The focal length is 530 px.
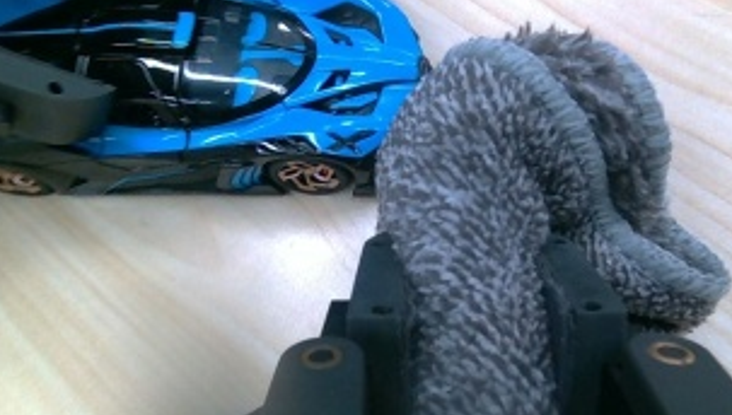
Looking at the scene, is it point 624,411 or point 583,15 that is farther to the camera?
point 583,15

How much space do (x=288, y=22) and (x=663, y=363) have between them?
131mm

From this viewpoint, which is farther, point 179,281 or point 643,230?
point 179,281

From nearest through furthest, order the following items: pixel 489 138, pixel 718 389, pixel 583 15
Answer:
pixel 718 389
pixel 489 138
pixel 583 15

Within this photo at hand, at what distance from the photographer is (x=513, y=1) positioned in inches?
6.81

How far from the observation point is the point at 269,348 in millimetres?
139

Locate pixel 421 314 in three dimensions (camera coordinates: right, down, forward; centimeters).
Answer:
(0.7, 1.4, 6.9)

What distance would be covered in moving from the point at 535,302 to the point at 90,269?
136 millimetres

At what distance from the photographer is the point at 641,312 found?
0.080 meters

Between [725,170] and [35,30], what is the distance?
194 mm

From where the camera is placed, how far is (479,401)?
2.39 inches

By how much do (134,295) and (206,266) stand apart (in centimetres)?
2.2

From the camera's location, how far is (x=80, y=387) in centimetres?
14.4

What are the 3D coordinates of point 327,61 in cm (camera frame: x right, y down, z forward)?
(-1.0, -4.0, 14.7)

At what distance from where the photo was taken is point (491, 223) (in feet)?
0.234

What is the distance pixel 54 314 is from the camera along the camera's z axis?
15.4cm

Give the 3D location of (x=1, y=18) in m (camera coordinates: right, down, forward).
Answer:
(-0.104, -0.054, 0.165)

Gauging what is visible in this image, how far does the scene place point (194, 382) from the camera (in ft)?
0.456

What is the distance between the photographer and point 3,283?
0.529ft

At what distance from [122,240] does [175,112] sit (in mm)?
44

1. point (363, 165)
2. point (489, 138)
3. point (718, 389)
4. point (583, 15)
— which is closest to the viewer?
point (718, 389)

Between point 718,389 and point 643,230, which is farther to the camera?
point 643,230
